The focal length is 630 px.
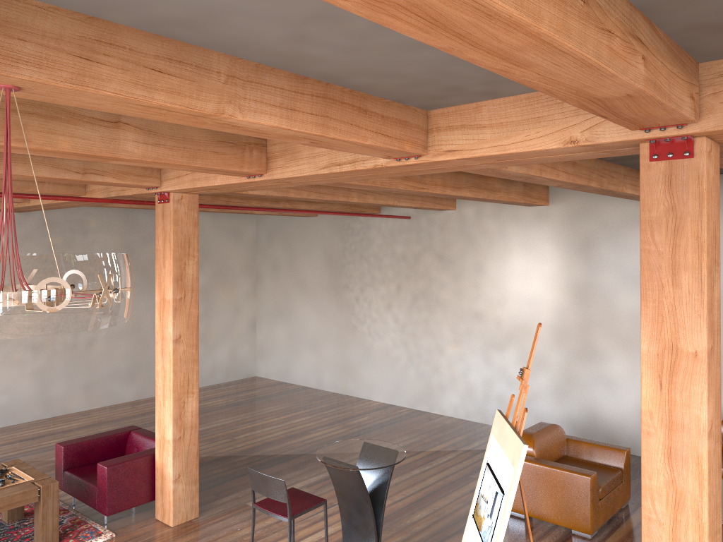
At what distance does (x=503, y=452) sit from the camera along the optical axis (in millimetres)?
3514

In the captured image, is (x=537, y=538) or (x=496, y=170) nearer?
(x=496, y=170)

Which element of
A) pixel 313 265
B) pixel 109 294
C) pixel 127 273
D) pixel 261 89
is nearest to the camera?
pixel 109 294

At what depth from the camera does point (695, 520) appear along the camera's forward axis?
289cm

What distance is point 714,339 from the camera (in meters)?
2.97

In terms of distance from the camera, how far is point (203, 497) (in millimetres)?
6418

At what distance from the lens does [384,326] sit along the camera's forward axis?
33.8ft

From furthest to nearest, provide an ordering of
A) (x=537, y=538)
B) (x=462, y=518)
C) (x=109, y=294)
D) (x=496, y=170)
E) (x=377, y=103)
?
(x=462, y=518)
(x=537, y=538)
(x=496, y=170)
(x=377, y=103)
(x=109, y=294)

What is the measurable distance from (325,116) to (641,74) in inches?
57.9

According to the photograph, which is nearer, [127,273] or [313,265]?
[127,273]

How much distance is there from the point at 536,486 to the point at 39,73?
5387 millimetres

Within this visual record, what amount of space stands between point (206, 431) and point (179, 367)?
130 inches

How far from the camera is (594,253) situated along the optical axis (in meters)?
8.04

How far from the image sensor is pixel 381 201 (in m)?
8.06

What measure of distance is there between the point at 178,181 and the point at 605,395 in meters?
5.85

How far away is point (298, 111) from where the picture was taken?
295 cm

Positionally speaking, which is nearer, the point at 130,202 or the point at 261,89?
the point at 261,89

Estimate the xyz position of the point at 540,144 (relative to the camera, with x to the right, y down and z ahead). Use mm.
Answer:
(937, -512, 3275)

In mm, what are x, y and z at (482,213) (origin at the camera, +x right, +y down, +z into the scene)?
(1764, -417, 9110)

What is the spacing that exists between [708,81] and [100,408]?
32.0ft

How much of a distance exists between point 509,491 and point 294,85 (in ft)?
7.57

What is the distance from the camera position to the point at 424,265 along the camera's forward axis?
9787 millimetres

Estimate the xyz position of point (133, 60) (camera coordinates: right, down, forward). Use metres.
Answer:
(-0.84, -0.67, 2.32)
